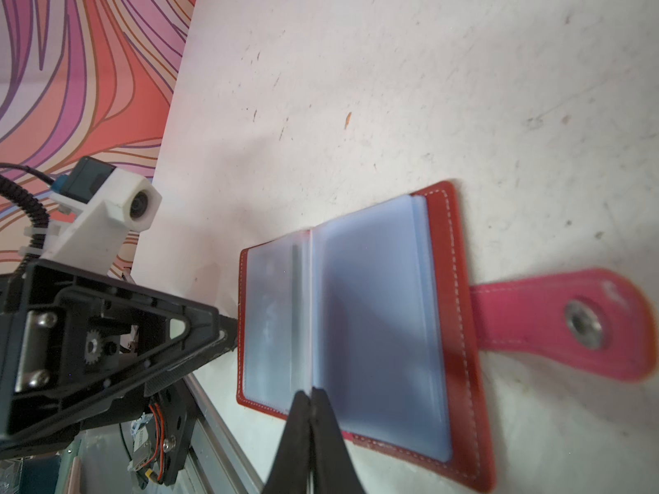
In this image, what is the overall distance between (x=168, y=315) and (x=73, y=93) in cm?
52.8

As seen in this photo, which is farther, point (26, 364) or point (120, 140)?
point (120, 140)

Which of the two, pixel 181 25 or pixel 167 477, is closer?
pixel 167 477

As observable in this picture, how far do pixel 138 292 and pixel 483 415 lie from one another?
0.474ft

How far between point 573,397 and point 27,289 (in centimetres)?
19.5

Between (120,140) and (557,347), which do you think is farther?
(120,140)

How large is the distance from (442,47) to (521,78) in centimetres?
4.2

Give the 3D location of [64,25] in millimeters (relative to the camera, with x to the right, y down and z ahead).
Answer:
(-416, -327, 398)

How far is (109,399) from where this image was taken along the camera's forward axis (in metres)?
0.11

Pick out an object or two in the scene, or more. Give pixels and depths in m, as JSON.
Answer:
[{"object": "open card holder", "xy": [377, 320], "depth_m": 0.127}]

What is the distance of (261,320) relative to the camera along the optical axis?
0.18 m

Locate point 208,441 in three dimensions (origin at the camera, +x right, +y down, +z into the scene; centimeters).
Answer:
(-9.7, 14.4, 21.3)

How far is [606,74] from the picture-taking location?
9.7 centimetres

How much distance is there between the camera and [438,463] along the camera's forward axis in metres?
0.10

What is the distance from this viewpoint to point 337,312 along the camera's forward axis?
14.2cm

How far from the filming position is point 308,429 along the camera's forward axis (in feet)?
0.24

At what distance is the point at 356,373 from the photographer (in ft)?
0.42

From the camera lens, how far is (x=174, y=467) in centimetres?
22.3
